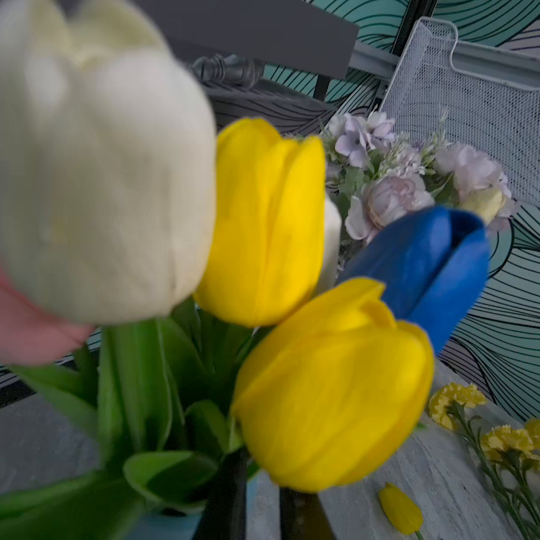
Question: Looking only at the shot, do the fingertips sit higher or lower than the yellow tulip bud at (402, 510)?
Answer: higher

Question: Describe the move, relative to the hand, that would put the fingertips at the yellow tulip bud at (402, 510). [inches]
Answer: 5.9 inches right, 10.7 inches down and 4.8 inches forward

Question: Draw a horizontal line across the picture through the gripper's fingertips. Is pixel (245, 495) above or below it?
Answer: below

